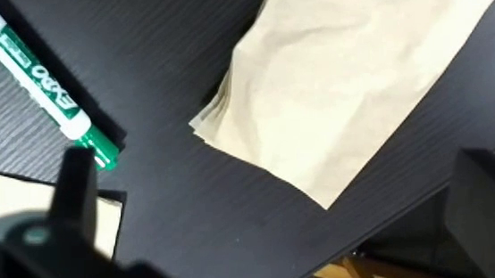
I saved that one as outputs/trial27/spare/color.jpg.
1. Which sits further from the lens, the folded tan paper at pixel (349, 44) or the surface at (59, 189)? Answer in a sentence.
Out of the surface at (59, 189) and the folded tan paper at pixel (349, 44), the one further from the camera is the folded tan paper at pixel (349, 44).
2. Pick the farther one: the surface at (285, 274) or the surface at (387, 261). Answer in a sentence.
Between the surface at (387, 261) and the surface at (285, 274), the one that lies farther from the camera is the surface at (387, 261).
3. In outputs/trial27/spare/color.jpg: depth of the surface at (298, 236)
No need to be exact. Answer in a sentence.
The z-distance from the camera to the surface at (298, 236) is 17 inches.
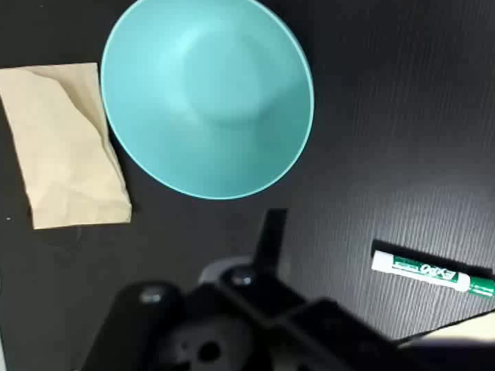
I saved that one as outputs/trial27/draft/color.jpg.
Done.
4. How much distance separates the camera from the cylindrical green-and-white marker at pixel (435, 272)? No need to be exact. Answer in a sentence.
The cylindrical green-and-white marker at pixel (435, 272) sits 18 inches from the camera.
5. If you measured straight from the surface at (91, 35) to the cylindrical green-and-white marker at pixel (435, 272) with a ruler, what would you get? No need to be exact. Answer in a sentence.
A string stretched from the surface at (91, 35) to the cylindrical green-and-white marker at pixel (435, 272) would measure 15 inches.
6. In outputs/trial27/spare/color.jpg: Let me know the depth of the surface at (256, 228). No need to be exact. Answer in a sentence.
The surface at (256, 228) has a depth from the camera of 17 inches.
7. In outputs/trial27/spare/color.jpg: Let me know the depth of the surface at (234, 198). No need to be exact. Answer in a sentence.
The range from the camera to the surface at (234, 198) is 16 inches.
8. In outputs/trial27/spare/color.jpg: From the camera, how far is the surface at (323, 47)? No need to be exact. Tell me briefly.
The surface at (323, 47) is at a depth of 15 inches.
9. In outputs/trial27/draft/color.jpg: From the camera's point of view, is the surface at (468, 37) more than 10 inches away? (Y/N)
Y
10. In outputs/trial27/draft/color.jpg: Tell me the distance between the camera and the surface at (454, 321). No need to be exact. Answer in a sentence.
The distance from the camera to the surface at (454, 321) is 20 inches.
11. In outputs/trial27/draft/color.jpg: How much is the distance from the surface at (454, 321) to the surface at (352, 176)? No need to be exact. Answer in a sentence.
From the surface at (454, 321) to the surface at (352, 176) it is 7 inches.
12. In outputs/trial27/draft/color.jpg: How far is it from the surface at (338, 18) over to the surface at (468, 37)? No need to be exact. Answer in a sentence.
As the crow flies, the surface at (338, 18) to the surface at (468, 37) is 4 inches.
